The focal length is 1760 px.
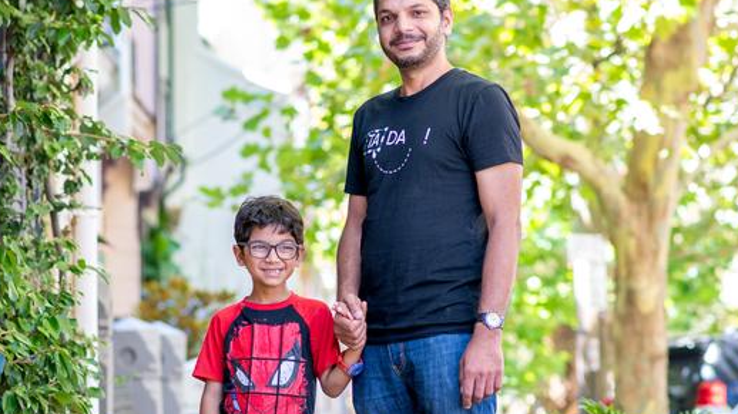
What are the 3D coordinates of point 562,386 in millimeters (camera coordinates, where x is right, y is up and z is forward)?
(3727, -3466, 33879)

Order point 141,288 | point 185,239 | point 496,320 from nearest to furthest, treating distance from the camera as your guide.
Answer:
point 496,320 → point 141,288 → point 185,239

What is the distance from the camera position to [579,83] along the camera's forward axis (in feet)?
45.5

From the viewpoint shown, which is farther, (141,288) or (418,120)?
(141,288)

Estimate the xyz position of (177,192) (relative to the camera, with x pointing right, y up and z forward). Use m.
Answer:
(-2.71, 0.20, 24.84)

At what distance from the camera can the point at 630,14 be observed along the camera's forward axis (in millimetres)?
13227

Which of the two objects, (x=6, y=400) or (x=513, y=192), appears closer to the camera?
(x=513, y=192)

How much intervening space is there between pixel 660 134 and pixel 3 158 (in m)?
8.66

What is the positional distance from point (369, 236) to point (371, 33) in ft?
31.3

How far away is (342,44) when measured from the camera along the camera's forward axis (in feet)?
60.6

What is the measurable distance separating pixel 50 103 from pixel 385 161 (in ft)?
8.05

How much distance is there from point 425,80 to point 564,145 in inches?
339

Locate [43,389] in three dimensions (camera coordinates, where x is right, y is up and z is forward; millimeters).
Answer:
(-1159, -649, 6251)

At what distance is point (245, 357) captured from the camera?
5413mm

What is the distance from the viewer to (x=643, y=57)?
15.1 meters

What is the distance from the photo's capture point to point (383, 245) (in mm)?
5058

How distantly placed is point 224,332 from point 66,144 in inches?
71.0

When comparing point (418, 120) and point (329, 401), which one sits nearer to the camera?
point (418, 120)

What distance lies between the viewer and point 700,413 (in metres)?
7.98

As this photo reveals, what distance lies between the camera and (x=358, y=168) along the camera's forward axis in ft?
17.6

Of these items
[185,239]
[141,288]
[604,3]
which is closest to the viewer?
[604,3]

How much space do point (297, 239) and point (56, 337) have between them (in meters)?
1.42

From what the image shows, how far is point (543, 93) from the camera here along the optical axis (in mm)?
14273
